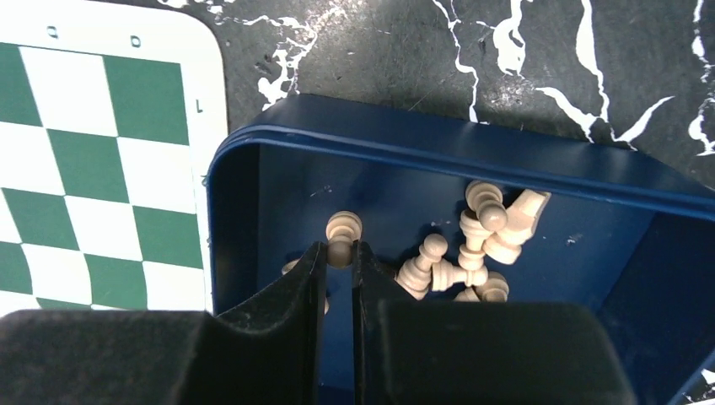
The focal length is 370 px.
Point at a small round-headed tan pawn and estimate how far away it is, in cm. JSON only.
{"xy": [343, 229], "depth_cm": 15.4}
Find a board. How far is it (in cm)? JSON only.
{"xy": [112, 92], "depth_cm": 16.5}
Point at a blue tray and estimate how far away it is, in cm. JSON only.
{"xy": [619, 221], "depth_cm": 16.7}
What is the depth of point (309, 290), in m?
0.097
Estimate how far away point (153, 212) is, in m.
0.192
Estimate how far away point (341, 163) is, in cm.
16.8
